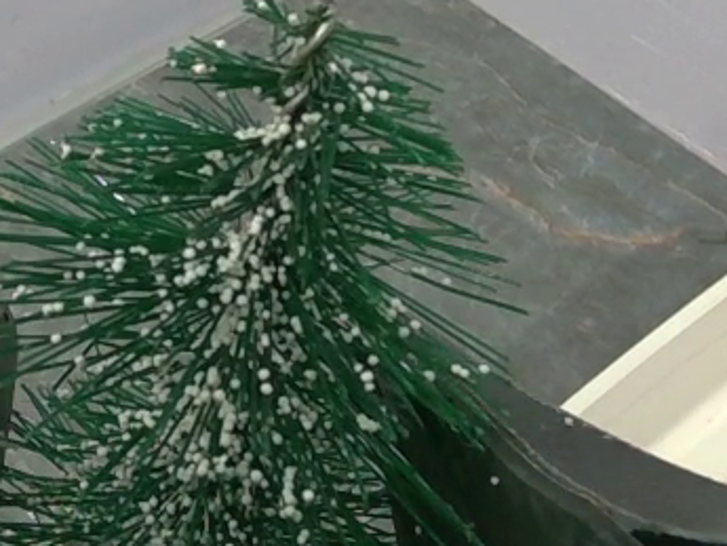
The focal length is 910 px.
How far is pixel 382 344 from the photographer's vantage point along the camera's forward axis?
5.02 inches

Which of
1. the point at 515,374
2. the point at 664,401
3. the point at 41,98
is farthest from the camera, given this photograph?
the point at 41,98

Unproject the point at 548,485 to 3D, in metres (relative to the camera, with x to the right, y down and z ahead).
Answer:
(0.015, 0.018, 0.082)

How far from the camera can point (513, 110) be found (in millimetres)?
651

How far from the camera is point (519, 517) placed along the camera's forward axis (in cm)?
8.6

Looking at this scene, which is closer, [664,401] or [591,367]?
[664,401]

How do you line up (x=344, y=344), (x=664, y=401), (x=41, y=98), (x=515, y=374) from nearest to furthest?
(x=344, y=344), (x=664, y=401), (x=515, y=374), (x=41, y=98)

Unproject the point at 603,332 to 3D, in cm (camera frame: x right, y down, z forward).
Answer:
(13.3, 3.3, 55.3)

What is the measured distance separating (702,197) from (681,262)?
0.054 metres

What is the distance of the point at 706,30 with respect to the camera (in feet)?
1.892

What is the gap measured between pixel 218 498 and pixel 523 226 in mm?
481

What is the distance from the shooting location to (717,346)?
499 mm

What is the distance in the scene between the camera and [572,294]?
567 mm

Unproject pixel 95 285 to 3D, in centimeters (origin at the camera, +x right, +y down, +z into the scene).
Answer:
(-3.6, 0.2, 11.7)

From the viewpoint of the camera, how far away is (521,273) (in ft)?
1.885

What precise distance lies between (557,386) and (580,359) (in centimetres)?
2.2

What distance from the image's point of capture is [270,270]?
0.386ft

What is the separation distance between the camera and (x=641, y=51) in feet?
2.041

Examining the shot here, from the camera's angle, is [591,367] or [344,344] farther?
[591,367]

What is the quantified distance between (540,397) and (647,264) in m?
0.114

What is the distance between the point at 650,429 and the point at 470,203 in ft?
0.580

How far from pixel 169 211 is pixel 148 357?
2.4 cm

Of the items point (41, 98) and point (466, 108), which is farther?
point (41, 98)
